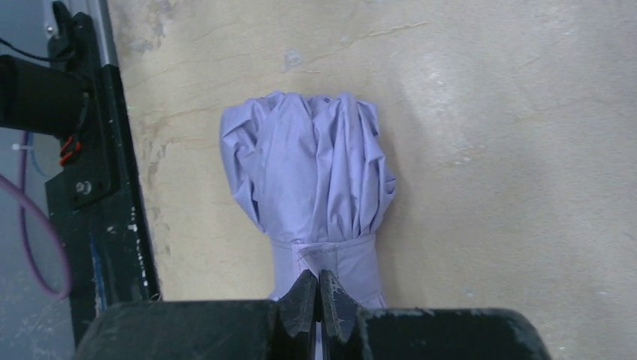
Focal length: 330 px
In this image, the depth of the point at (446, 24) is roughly 189 mm.
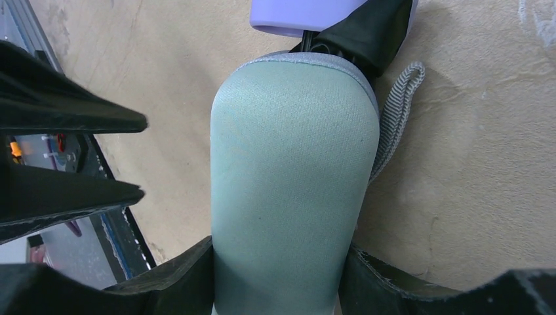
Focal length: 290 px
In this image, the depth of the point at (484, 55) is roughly 101 mm.
